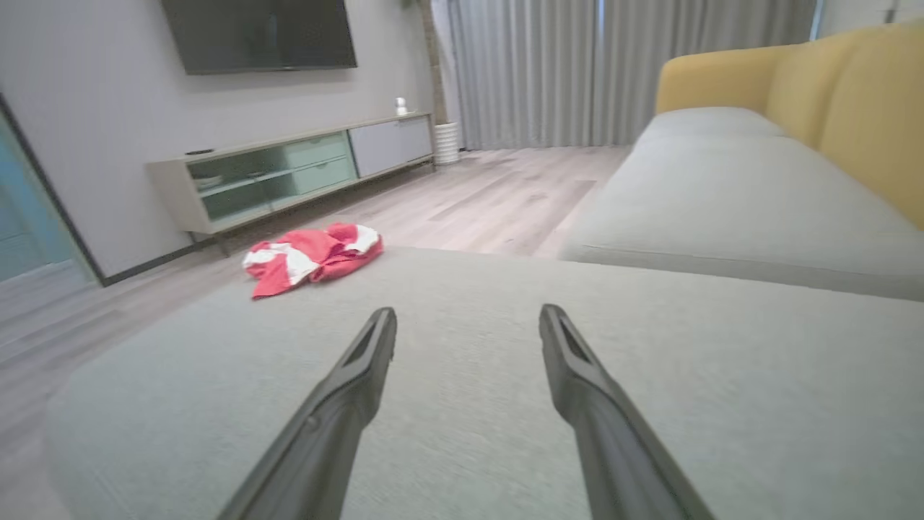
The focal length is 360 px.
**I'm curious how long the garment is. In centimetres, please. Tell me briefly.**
About 22.1 cm, I think.

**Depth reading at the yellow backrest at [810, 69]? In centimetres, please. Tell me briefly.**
About 128.0 cm from the camera.

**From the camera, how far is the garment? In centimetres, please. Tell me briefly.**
Roughly 52.0 cm.

